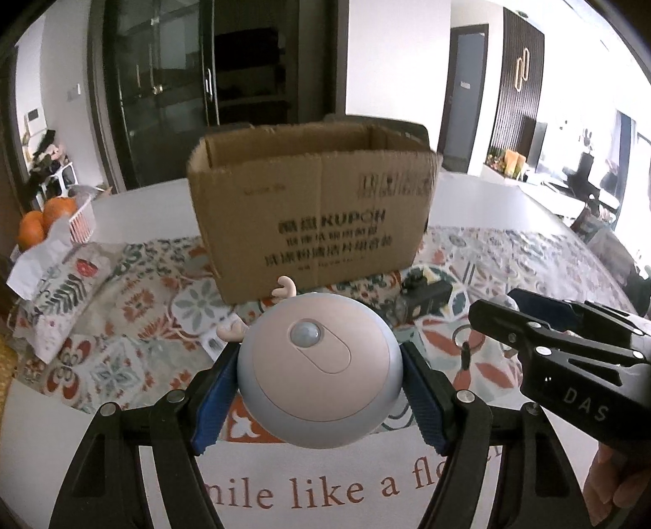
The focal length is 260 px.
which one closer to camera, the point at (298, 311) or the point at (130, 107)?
Checking the point at (298, 311) against the point at (130, 107), the one with less depth is the point at (298, 311).
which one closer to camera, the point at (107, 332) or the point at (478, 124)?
Checking the point at (107, 332) against the point at (478, 124), the one with less depth is the point at (107, 332).
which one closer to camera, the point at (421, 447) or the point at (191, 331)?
Checking the point at (421, 447) against the point at (191, 331), the one with less depth is the point at (421, 447).
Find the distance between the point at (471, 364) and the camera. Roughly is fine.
In this image, the depth of the point at (471, 364) is roughly 0.21 m.
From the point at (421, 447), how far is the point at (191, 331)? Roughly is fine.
The direct distance between the point at (421, 447) and the point at (191, 331) works out to 0.24 m.
